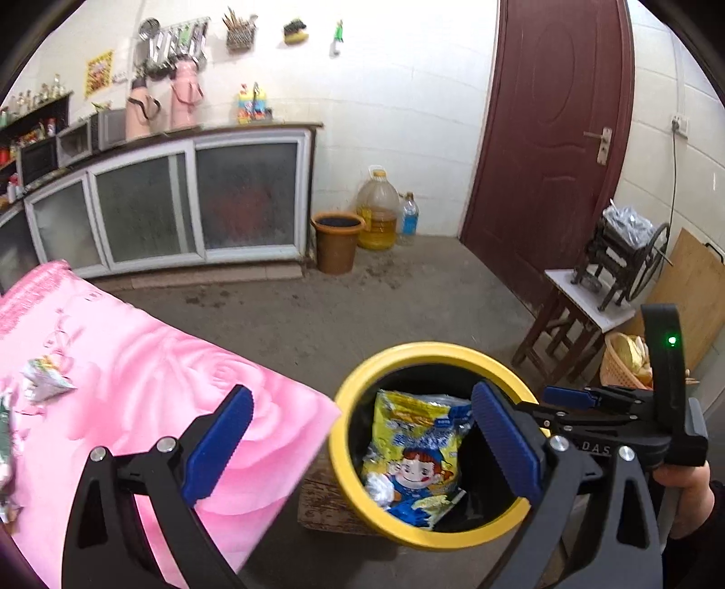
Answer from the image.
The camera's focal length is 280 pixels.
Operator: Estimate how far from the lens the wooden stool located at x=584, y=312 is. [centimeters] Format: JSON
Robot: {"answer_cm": 64.2}
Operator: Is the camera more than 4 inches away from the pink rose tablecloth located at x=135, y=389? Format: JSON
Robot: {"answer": true}
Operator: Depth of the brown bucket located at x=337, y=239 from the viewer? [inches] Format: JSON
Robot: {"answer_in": 51.2}
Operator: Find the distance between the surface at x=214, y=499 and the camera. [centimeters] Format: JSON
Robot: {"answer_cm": 14.7}
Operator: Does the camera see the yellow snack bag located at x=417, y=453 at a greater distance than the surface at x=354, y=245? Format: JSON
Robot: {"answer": false}
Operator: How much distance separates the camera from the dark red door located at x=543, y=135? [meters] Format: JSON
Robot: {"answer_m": 1.051}
